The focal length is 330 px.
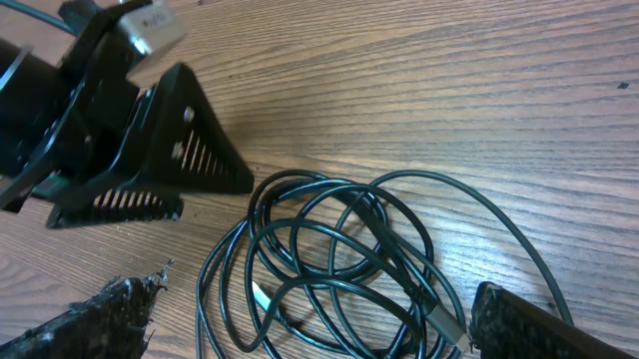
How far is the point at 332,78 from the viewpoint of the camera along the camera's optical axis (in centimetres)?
28.7

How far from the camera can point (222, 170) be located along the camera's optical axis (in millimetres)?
189

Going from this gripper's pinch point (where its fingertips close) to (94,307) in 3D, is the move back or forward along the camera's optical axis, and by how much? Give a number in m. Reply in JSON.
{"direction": "back", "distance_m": 0.023}

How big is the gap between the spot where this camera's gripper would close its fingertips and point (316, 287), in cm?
13.5

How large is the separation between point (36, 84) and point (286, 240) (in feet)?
0.564

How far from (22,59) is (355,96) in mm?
207

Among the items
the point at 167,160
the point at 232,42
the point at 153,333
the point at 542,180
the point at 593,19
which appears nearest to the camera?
the point at 167,160

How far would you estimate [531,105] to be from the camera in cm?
21.0

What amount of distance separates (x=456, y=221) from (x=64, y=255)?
40.2 cm

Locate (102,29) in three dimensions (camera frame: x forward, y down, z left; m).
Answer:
(0.170, -0.078, 0.113)

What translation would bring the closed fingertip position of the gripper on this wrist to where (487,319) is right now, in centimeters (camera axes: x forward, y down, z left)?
(-0.8, 0.3, -4.6)

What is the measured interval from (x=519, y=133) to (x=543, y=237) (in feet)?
0.222

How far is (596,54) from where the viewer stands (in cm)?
20.5

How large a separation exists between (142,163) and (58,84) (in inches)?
2.33

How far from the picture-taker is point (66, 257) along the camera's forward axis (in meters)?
0.354

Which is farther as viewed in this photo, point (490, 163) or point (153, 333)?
point (153, 333)

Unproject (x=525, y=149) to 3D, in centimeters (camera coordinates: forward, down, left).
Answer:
(20.3, -1.8, -13.1)

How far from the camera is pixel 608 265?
0.548 feet

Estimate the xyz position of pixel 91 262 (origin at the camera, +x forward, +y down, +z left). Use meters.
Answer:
(0.334, 0.089, 0.234)

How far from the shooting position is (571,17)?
22.0 cm

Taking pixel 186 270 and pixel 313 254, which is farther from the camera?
pixel 186 270

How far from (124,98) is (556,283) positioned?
23.1cm

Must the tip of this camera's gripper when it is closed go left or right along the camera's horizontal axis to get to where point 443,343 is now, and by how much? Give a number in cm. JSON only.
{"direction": "right", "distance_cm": 7.0}

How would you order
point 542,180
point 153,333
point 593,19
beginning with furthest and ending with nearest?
point 153,333 > point 593,19 > point 542,180

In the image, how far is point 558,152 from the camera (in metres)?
0.195

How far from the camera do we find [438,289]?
0.640 ft

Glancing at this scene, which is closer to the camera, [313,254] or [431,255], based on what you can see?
[431,255]
